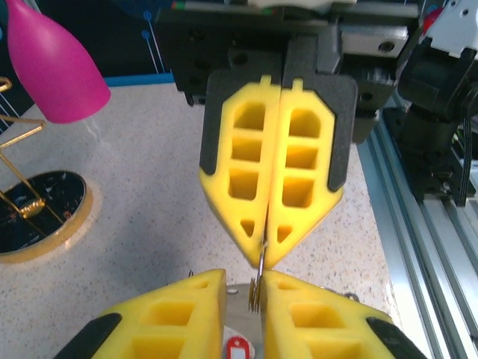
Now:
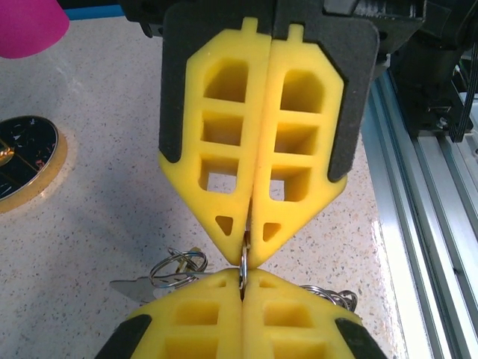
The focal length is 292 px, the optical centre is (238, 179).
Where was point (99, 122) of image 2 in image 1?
[124, 177]
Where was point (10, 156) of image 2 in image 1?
[41, 207]
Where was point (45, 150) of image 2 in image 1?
[73, 202]
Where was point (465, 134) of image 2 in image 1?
[468, 199]
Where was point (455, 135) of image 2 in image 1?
[459, 199]
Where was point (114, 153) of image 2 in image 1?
[136, 207]
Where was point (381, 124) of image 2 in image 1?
[387, 187]
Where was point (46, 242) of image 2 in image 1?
[65, 292]
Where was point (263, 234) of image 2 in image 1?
moved
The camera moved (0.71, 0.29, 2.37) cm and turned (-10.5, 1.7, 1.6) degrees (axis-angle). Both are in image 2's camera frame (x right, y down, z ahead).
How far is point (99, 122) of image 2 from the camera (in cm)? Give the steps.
Same point in image 1: (124, 177)
Lens distortion: small
Corrected for the turn = (124, 177) rotated by (10.5, -1.7, -1.6) degrees = (111, 126)
Disparity in x = 111 - 99 = 12 px
Pixels from centre = 111 - 238 = -127 px
Depth = (focal length * move right - pixels from centre * move ahead) / disparity = (292 * 0.71 - (-127) * 2.37) / 12 = (207.32 - (-300.99)) / 12 = 508.31 / 12 = 42.4 cm
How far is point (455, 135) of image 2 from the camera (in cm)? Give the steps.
Same point in image 1: (459, 199)
Lens distortion: small
Corrected for the turn = (459, 199) rotated by (10.5, -1.7, -1.6) degrees = (447, 139)
Disparity in x = 447 - 455 = -8 px, too small to triangulate
Estimated depth ≈ 33.2 cm
